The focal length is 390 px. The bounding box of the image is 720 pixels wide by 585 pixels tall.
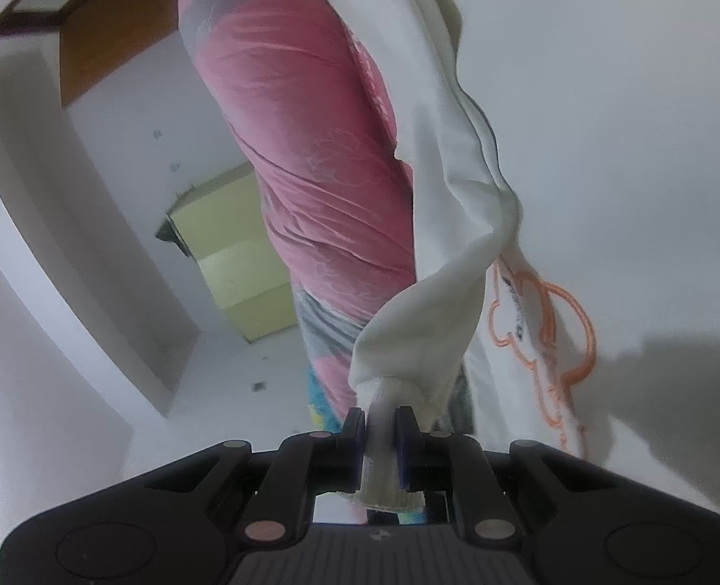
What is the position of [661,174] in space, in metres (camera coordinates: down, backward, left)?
(-0.024, -0.056, -0.056)

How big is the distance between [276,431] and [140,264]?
5.464ft

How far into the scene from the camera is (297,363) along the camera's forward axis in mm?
2284

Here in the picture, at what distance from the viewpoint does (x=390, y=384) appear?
0.139 metres

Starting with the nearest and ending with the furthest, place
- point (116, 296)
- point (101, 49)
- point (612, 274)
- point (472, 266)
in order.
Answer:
point (612, 274) → point (472, 266) → point (101, 49) → point (116, 296)

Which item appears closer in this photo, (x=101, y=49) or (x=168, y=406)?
(x=101, y=49)

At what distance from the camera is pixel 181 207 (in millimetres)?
2101

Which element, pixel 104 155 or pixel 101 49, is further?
pixel 104 155

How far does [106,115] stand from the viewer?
1997 millimetres

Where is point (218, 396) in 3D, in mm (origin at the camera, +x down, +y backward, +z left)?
(641, -2316, 902)

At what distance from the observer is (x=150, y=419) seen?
7.520 ft

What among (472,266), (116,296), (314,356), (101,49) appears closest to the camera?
(472,266)

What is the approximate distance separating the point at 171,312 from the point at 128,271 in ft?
1.600

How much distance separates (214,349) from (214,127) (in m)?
1.540

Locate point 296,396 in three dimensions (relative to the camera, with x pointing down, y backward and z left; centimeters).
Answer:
(56.1, -207.7, 34.8)

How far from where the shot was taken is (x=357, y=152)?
53.7 centimetres

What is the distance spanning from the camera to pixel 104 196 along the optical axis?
229.0 cm

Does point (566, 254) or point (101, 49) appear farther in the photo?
point (101, 49)

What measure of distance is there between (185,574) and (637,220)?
0.106 m

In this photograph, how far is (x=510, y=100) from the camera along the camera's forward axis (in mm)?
118

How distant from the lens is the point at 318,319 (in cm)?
66.2

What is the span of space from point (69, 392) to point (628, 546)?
2642 millimetres

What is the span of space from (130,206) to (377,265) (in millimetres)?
2497
